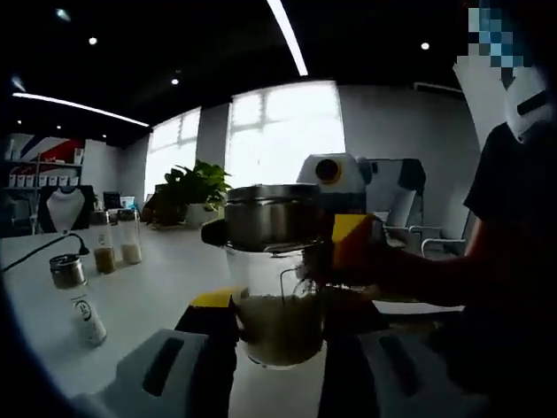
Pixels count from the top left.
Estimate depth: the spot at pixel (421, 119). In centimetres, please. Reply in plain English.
It's about 170 centimetres away.
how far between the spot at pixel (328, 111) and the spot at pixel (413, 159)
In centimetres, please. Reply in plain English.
About 125 centimetres.
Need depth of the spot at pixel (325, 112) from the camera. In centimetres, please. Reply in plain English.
The spot at pixel (325, 112) sits about 220 centimetres away.
